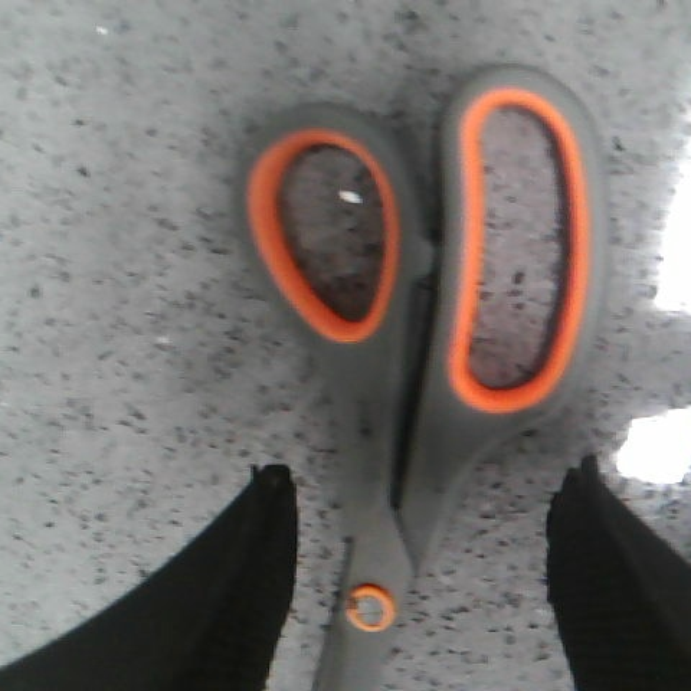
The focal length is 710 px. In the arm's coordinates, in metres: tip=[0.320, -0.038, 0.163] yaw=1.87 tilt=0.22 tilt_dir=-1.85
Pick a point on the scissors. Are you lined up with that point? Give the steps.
Scissors: at (418, 416)
Going straight down, the gripper lands at: (452, 435)
Gap right in the picture ≈ -0.008 m
Gap up in the picture ≈ 0.004 m
Picture right, in the arm's axes = (cos(yaw), sin(yaw)) = (cos(1.87), sin(1.87)) = (-0.295, 0.956)
Picture up, in the arm's axes = (-sin(yaw), cos(yaw)) = (-0.956, -0.295)
Move = gap right × picture right + gap up × picture up = -0.008 × (-0.295, 0.956) + 0.004 × (-0.956, -0.295) = (-0.001, -0.009) m
New position = tip + move = (0.320, -0.038) + (-0.001, -0.009) = (0.319, -0.047) m
Distance to move = √((-0.001)² + (-0.009)²) = 0.009 m
Lined up (within 0.02 m)? 0.009 < 0.02, so yes
